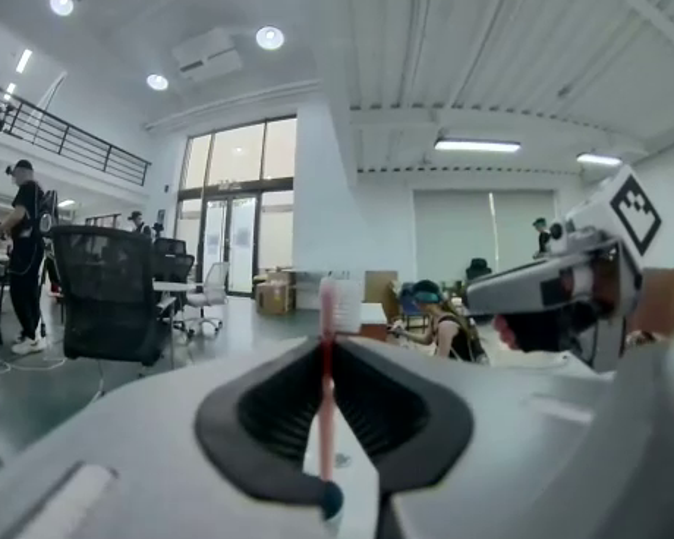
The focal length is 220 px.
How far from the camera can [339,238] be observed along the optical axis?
403.9cm

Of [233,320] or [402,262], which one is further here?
[402,262]

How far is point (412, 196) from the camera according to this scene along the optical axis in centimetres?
398.0

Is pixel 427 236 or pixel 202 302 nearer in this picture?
pixel 202 302

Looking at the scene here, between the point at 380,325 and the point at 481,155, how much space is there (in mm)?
3576

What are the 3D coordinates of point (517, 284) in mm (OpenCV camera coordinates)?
(126, 15, 135)

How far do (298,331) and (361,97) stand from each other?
111.81 inches

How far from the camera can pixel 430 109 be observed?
2.005 metres

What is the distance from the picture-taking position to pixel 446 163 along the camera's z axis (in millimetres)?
3508

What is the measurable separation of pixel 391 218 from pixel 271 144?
10.539ft

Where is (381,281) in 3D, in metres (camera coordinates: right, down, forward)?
(0.804, 0.232, 3.997)

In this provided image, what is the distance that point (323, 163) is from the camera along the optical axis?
13.194 feet

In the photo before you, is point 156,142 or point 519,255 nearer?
point 519,255

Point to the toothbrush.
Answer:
[327,407]

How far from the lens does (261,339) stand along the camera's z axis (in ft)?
7.877

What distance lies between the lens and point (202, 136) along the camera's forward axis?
15.351ft

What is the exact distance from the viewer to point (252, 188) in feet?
14.539

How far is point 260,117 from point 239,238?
3.019 meters
